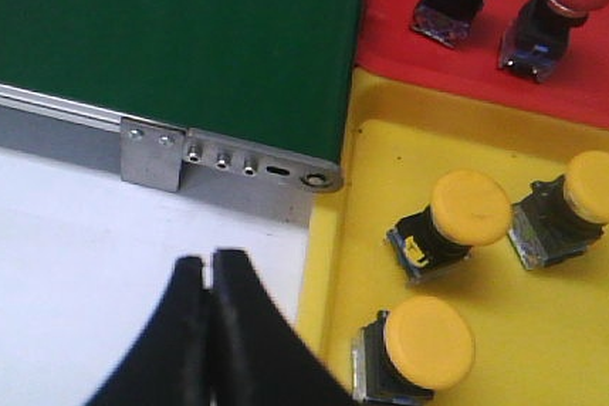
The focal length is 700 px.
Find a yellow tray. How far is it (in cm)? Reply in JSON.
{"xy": [561, 395], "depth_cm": 35.9}
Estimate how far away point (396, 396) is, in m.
0.322
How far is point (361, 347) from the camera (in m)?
0.345
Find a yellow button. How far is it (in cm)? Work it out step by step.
Position in the image: (429, 339)
Endpoints: (399, 371), (458, 313)
Span in the image = √((458 − 399)² + (371 − 313)²) = 83 px
Real span ≈ 3.6 cm
Depth = focal length × real span ÷ span in the image = 700 × 3.6 ÷ 83 = 30.4 cm
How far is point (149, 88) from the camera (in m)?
0.351
